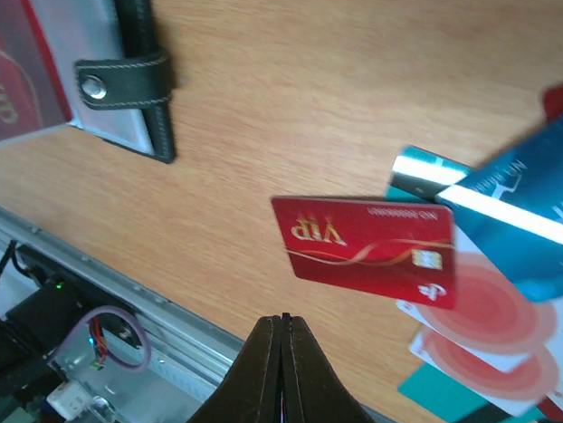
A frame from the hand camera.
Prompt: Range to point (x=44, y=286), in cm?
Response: Roughly 39.8 cm.

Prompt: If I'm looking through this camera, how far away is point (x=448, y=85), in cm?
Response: Close to 11.3 cm.

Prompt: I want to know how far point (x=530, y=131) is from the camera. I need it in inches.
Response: I'd estimate 4.3 in.

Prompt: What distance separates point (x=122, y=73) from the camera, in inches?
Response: Depth: 5.8 in.

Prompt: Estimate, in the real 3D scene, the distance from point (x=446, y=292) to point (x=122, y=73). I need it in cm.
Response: roughly 16.6 cm

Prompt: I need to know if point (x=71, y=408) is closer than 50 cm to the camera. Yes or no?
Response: no

